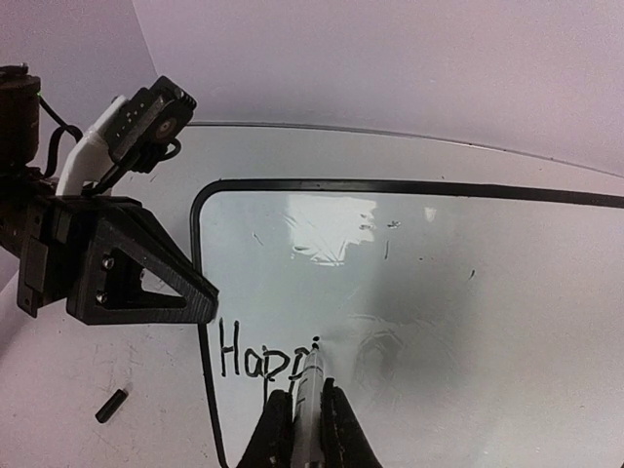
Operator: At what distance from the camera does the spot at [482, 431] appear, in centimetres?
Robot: Estimated at 14.9 cm.
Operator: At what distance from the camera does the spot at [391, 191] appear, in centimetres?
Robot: Estimated at 14.1 cm.
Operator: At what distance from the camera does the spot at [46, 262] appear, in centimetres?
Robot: Estimated at 13.4 cm.
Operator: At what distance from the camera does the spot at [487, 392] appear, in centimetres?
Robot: Estimated at 14.6 cm.
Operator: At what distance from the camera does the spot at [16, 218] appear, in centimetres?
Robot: Estimated at 15.4 cm.
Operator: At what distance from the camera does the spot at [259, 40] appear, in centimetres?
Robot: Estimated at 55.1 cm.
